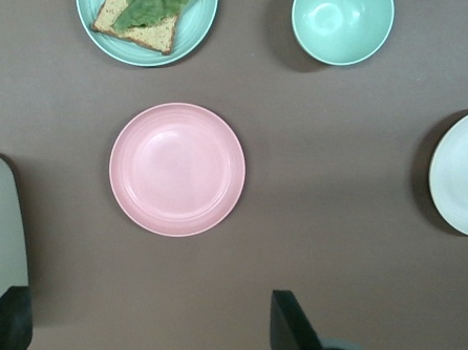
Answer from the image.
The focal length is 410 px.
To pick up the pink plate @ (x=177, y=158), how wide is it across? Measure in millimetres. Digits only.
201
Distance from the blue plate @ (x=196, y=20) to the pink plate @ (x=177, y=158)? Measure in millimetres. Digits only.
204
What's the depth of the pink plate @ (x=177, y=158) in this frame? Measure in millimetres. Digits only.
618
